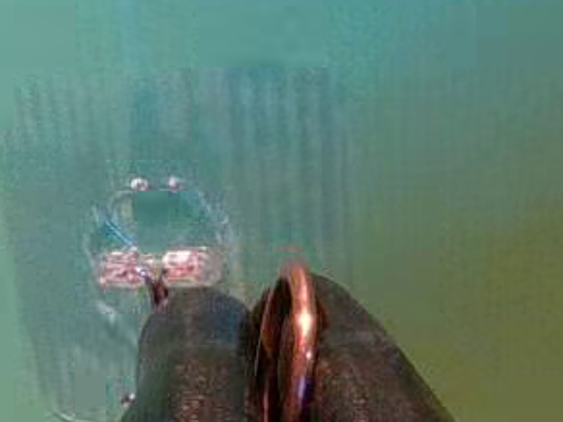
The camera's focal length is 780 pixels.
Q: I wonder if the surface at <342, 403> is further away from the camera than the surface at <159, 228>.
A: no
Q: Checking: how far is the surface at <93, 74> from my camera right now, in inches? Number only.
A: 4.7
Q: What depth would a depth sensor at the camera report for the surface at <8, 247>, in inches? Number only.
A: 5.2
Q: For the log: distance between the surface at <93, 74> and the surface at <159, 228>, in inches? Number only.
A: 1.0
Q: How far from the camera would you say the surface at <267, 12> is, in inches? Number only.
A: 4.3
Q: Which is nearer in depth, the surface at <51, 367> or the surface at <170, 52>?
A: surface at <170, 52>
